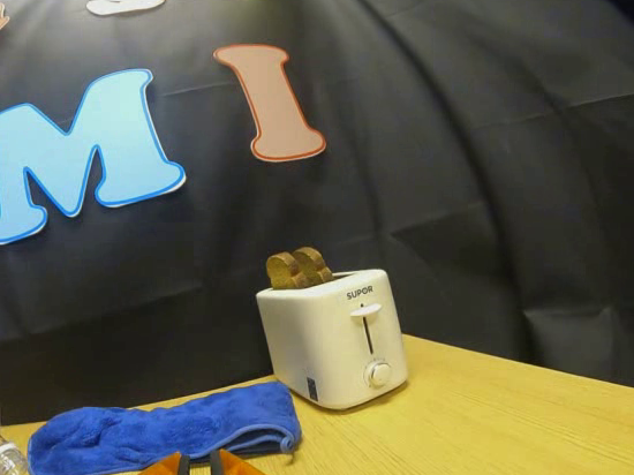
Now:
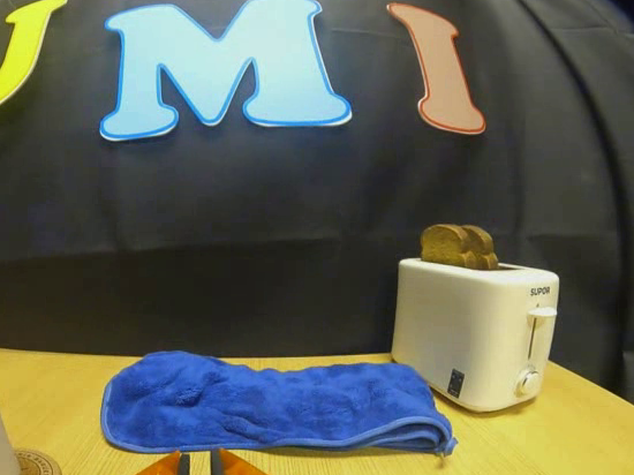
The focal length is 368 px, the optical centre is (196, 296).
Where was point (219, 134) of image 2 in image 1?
[81, 221]
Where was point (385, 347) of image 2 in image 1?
[270, 369]
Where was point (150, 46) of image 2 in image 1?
[15, 151]
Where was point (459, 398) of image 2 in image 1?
[319, 400]
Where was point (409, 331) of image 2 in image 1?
[277, 352]
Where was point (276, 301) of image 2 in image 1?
[161, 351]
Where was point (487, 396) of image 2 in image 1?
[340, 394]
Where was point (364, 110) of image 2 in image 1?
[200, 166]
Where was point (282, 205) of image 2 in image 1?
[144, 270]
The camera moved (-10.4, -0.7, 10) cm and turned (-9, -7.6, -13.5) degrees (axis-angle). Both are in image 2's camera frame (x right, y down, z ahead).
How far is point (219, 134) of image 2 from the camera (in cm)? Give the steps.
Same point in image 1: (81, 221)
Lens distortion: too large to triangulate
Estimated depth ~ 48.5 cm
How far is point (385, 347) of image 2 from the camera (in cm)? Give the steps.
Same point in image 1: (270, 369)
Lens distortion: too large to triangulate
Estimated depth ~ 51.5 cm
